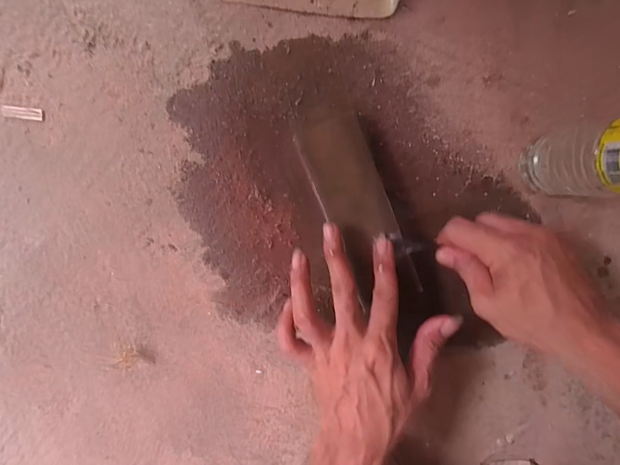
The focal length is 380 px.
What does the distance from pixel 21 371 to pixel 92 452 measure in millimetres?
118

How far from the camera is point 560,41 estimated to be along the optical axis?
34.7 centimetres

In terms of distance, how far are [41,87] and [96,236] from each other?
155mm

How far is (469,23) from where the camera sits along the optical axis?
34.6 centimetres

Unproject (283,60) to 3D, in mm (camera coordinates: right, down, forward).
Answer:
(-25, -162, 356)

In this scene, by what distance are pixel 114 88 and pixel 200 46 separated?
0.306 feet

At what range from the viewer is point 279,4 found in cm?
34.9

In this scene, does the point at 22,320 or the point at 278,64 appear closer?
the point at 278,64

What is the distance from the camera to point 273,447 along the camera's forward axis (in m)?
0.419

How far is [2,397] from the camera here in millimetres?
411

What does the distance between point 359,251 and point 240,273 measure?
0.126 meters

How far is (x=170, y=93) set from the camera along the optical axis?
36.5 centimetres

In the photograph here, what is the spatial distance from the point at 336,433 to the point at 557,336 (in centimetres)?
18.3

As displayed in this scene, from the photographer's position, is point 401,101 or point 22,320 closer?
point 401,101

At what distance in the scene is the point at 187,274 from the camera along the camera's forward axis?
1.279 feet

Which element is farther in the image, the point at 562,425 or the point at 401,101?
the point at 562,425

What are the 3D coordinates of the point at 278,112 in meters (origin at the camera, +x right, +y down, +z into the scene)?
(-0.031, -0.115, 0.363)

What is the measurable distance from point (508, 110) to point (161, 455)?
512 mm

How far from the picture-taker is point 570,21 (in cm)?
34.5

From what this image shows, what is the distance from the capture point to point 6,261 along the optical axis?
392 mm

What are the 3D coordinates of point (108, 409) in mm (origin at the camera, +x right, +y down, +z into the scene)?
(-220, 194, 414)
